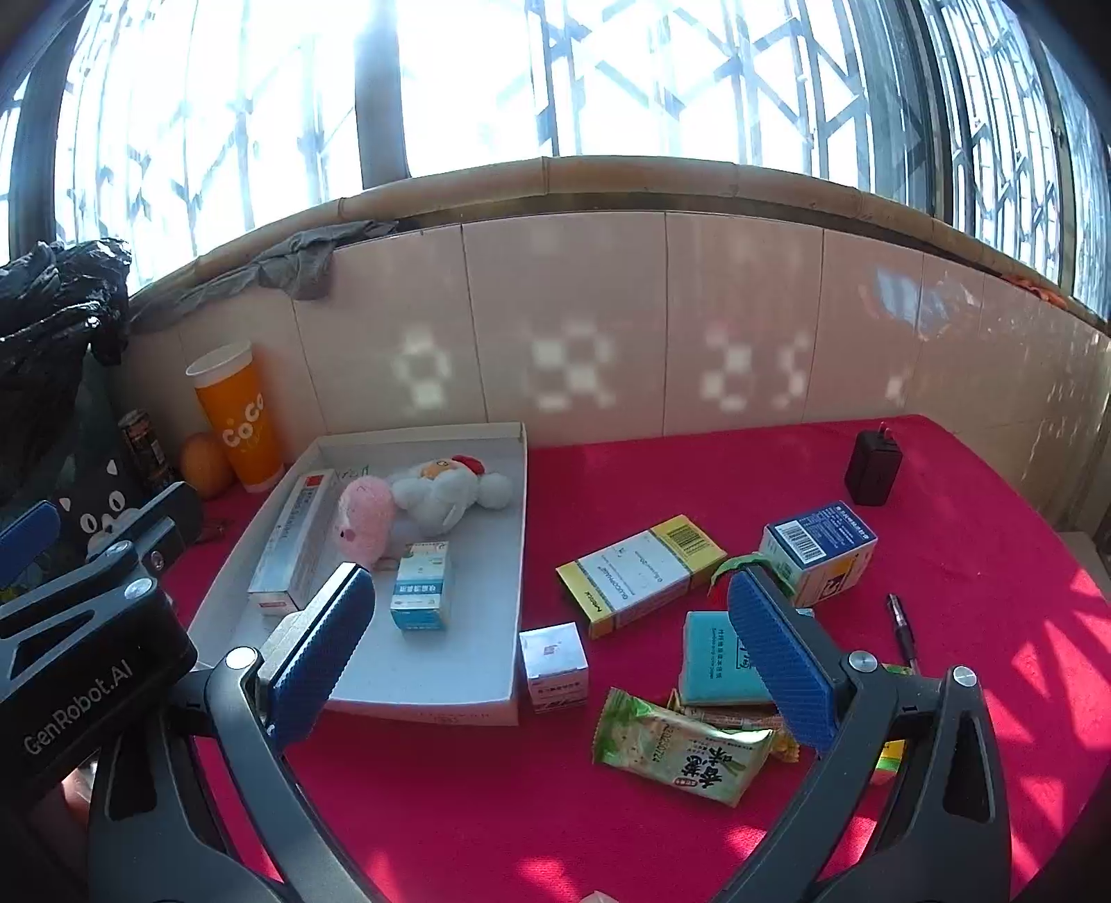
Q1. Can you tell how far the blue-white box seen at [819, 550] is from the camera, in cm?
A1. 24.4 cm

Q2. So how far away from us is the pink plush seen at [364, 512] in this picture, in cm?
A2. 30.8 cm

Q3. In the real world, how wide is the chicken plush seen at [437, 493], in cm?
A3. 5.2 cm

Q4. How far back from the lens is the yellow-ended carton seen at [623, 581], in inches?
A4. 11.2 in

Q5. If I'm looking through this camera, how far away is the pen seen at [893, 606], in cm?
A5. 23.2 cm

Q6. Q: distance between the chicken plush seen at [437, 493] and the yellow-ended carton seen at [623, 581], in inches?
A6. 6.2 in

